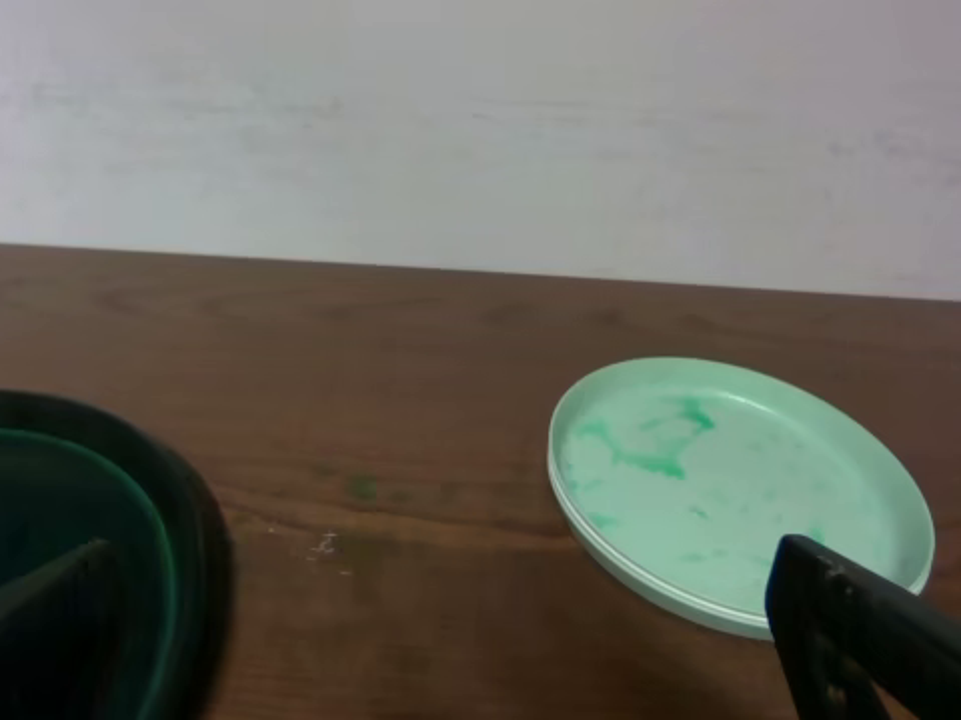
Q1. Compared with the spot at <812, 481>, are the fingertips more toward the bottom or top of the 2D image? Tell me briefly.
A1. The fingertips are nearer the bottom of the 2D image than the spot at <812, 481>.

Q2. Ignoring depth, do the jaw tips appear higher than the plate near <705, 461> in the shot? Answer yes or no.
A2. No.

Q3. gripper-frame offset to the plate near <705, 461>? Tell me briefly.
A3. It's 0.15 m right, 0.13 m down and 0.24 m forward.

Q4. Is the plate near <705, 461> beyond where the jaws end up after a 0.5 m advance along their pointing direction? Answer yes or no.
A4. No.

